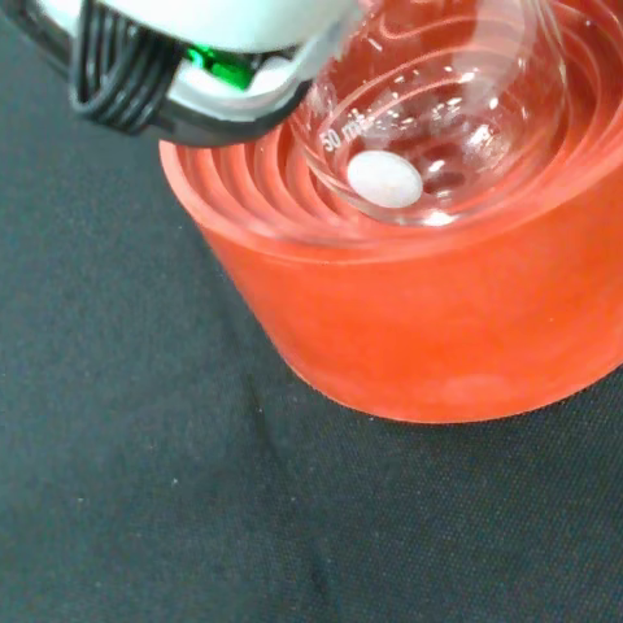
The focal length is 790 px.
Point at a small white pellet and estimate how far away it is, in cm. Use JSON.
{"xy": [384, 178], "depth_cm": 14.0}
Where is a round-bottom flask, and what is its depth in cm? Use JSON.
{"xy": [439, 118], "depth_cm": 14.0}
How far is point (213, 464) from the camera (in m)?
0.164
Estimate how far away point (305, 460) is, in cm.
15.8
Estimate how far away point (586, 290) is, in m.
0.125
